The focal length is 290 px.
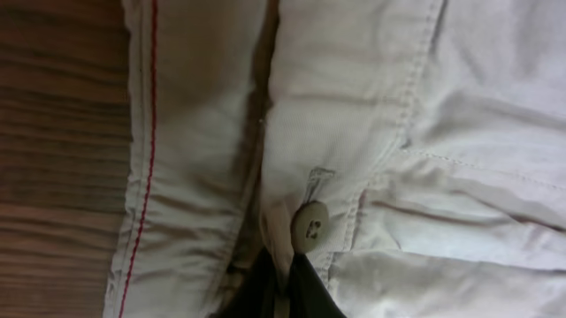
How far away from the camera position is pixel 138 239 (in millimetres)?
104

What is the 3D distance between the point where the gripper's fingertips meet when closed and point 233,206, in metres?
0.025

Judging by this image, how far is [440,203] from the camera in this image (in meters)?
0.116

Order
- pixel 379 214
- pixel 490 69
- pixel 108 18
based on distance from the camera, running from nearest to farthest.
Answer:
pixel 108 18
pixel 490 69
pixel 379 214

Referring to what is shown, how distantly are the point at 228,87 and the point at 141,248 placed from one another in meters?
0.069

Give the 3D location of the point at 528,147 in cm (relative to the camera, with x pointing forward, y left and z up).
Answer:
(10.9, -9.4, 0.5)

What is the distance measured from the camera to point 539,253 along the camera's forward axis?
0.139m

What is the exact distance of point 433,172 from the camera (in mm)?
108

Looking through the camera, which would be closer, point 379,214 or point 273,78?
point 273,78

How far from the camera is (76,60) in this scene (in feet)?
0.250

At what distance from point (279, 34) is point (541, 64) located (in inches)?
3.46

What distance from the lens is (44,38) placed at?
73mm

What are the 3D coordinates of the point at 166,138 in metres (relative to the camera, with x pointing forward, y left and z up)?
(0.088, 0.036, 0.007)

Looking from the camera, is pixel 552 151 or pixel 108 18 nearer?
pixel 108 18

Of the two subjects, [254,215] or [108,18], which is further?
[254,215]

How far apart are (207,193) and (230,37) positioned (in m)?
0.051

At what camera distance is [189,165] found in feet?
0.304

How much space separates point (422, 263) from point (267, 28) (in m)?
0.122

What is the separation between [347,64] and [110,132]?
75 millimetres

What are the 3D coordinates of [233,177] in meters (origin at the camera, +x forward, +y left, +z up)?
(0.097, 0.017, -0.006)

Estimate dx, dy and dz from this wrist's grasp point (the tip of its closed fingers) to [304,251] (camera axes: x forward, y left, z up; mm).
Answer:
(11, -9, 0)

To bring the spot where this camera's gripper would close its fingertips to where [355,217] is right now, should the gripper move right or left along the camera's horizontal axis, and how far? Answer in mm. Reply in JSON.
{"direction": "right", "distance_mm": 29}

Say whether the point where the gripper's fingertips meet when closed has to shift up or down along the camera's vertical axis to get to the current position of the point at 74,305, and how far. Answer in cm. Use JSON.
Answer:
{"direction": "down", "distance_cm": 2.7}

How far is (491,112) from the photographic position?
10.0 centimetres

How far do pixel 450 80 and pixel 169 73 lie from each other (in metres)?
0.087

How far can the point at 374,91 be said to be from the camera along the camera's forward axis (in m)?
0.092

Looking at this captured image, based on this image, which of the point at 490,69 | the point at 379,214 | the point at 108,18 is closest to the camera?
the point at 108,18
